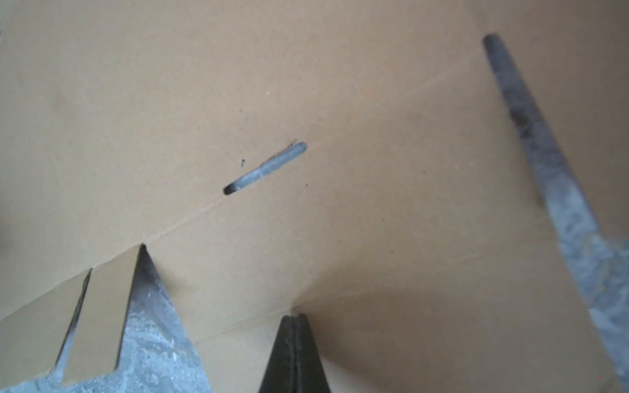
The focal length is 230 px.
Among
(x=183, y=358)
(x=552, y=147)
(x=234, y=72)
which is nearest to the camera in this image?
(x=552, y=147)

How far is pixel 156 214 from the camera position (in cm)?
11.2

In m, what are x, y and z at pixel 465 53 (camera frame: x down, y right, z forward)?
(-0.041, 0.046, 0.075)

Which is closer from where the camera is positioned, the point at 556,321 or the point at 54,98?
the point at 556,321

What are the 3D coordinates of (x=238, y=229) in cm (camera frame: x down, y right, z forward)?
(1.3, -3.4, 10.0)

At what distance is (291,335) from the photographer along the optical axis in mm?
80

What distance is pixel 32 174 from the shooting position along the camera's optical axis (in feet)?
0.445

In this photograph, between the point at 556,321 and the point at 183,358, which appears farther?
the point at 183,358

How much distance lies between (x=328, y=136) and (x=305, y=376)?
0.071m

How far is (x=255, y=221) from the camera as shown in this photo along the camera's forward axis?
9.8 cm

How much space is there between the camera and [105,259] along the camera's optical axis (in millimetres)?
127

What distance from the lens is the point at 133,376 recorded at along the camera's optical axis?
0.431 ft

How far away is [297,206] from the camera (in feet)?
0.302

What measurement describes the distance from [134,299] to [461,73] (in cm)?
18.0

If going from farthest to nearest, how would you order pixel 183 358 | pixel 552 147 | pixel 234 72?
pixel 183 358, pixel 234 72, pixel 552 147

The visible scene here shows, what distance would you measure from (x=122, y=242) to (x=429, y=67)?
16.3 centimetres

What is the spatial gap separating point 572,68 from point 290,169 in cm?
8.6

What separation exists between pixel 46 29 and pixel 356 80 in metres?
0.177

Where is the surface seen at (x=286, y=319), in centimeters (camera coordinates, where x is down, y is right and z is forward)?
(4.3, -1.1, 8.8)

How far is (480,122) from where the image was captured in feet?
0.249

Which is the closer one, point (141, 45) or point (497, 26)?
point (497, 26)

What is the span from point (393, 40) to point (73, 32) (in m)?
0.162

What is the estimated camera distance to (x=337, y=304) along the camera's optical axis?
0.303 ft
